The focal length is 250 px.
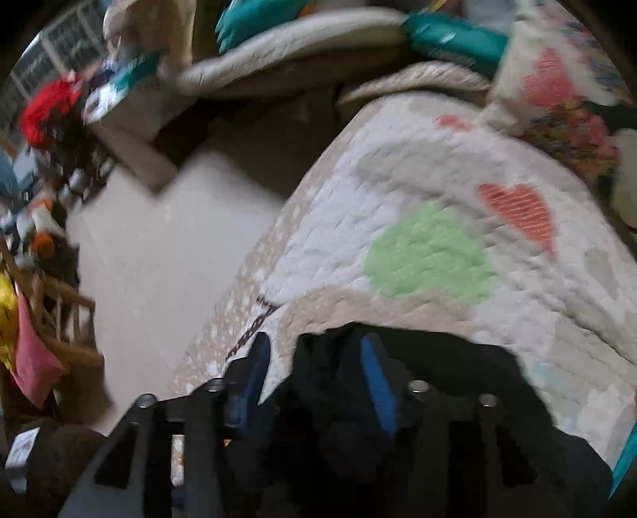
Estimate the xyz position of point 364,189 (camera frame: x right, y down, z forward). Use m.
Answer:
(0.042, -0.072, 0.199)

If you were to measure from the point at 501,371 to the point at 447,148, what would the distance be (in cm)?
20.2

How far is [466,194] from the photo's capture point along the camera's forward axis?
6.74 inches

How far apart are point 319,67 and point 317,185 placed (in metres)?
0.223

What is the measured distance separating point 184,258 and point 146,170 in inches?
18.89

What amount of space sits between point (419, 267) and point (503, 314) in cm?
7.6

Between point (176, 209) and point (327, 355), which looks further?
point (176, 209)

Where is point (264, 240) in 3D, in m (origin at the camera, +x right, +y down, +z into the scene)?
(-0.050, -0.032, 0.234)

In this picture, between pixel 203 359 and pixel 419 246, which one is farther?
pixel 203 359

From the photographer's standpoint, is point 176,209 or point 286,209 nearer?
point 286,209

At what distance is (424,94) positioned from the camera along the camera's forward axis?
238mm

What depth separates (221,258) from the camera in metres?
0.642

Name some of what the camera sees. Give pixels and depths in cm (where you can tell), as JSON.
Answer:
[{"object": "red heart", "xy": [518, 211], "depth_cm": 15.5}, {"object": "floral pillow", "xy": [565, 112]}]

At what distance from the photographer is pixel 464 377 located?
0.110 meters

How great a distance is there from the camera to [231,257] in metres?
0.635

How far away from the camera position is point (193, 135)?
825 millimetres

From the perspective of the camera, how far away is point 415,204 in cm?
18.1

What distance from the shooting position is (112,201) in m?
0.931
